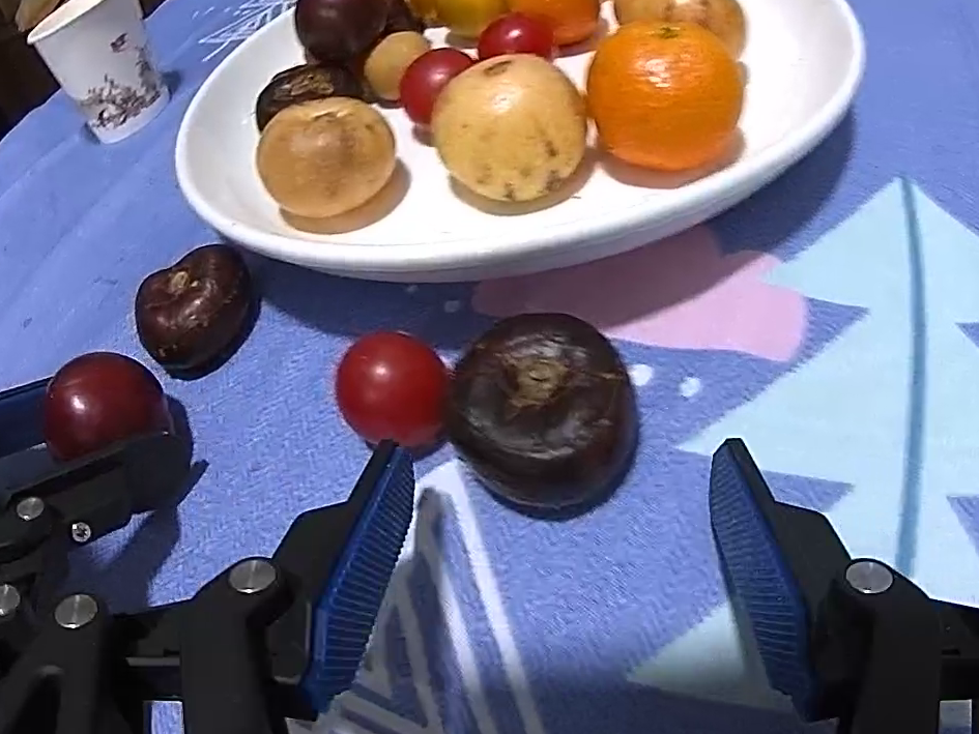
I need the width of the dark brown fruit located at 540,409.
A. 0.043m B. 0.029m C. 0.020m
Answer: A
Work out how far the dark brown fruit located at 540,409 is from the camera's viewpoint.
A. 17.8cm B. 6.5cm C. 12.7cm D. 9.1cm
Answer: C
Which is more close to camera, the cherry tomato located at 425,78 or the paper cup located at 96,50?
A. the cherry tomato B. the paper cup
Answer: A
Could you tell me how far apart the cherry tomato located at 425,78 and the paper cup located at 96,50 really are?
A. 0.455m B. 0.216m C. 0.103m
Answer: B
